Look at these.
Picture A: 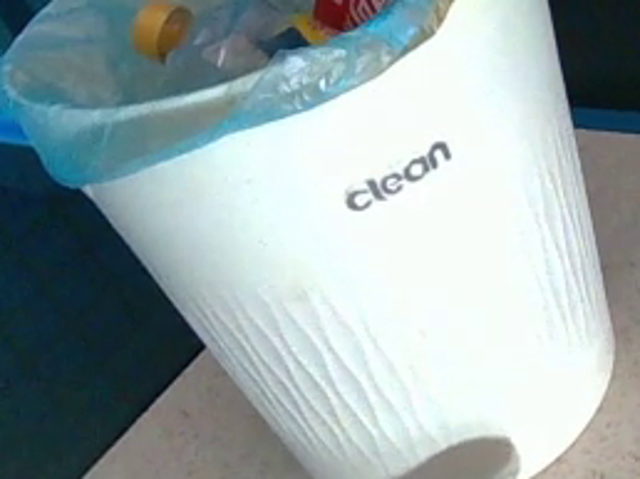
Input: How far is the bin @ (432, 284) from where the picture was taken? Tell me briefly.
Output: Around 44.1 centimeters.
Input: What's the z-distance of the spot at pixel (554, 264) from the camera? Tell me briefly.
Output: 48.0 centimeters, roughly.
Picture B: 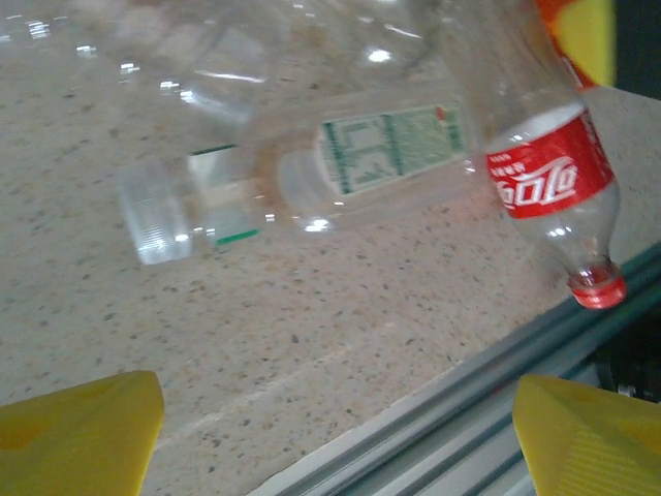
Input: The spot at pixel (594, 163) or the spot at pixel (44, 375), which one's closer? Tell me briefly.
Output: The spot at pixel (44, 375), I think.
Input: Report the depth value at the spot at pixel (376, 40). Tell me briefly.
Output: About 23.5 centimeters from the camera.
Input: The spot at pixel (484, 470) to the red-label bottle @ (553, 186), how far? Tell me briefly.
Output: The distance is about 19.1 centimeters.
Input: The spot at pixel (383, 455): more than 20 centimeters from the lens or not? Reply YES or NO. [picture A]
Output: YES.
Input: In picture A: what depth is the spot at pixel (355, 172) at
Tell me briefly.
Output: Somewhere near 39.5 centimeters.
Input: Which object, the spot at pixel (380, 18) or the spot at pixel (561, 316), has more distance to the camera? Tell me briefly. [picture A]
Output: The spot at pixel (561, 316).
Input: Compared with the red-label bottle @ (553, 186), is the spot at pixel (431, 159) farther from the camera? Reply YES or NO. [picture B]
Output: NO.
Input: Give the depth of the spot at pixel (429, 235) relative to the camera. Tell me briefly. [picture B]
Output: Looks like 25.0 centimeters.
